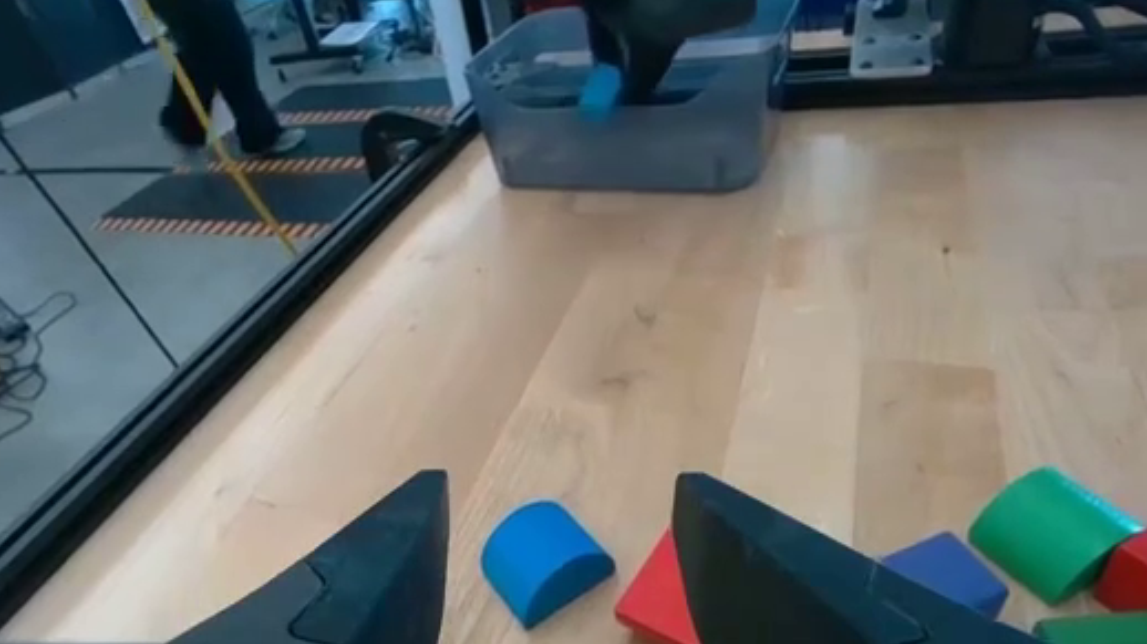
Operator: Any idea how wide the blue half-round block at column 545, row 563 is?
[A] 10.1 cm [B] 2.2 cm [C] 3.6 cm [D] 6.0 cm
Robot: C
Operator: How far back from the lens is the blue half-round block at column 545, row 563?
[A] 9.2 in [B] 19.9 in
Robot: A
